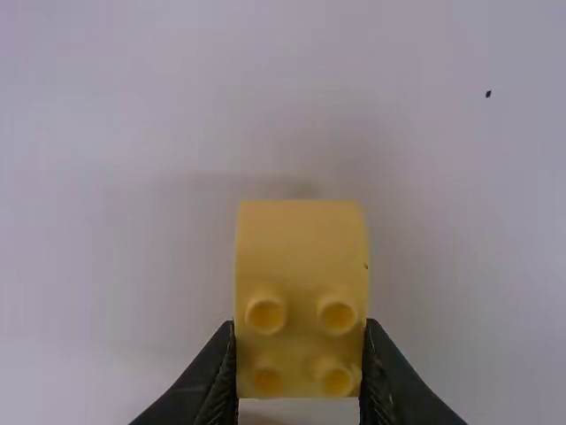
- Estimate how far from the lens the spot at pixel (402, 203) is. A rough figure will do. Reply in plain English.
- From where the picture was taken, the spot at pixel (402, 203) is about 11cm away.
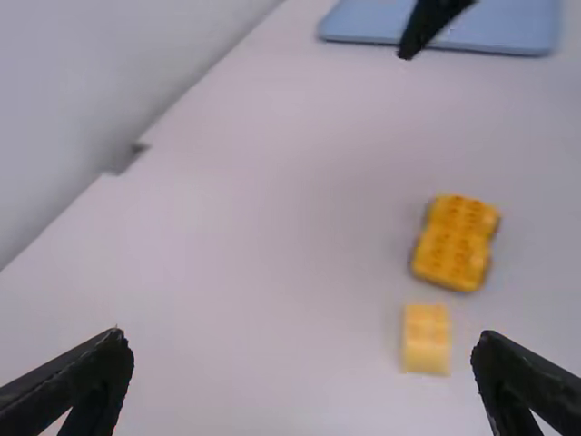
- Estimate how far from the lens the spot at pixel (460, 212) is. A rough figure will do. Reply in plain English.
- From where the picture was taken, the spot at pixel (460, 212) is about 32cm away.
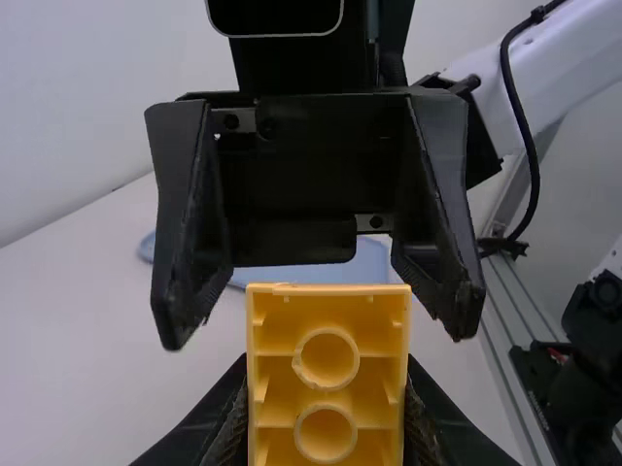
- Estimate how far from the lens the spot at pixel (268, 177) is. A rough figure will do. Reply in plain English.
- From where the picture was taken, the spot at pixel (268, 177) is about 15cm away.
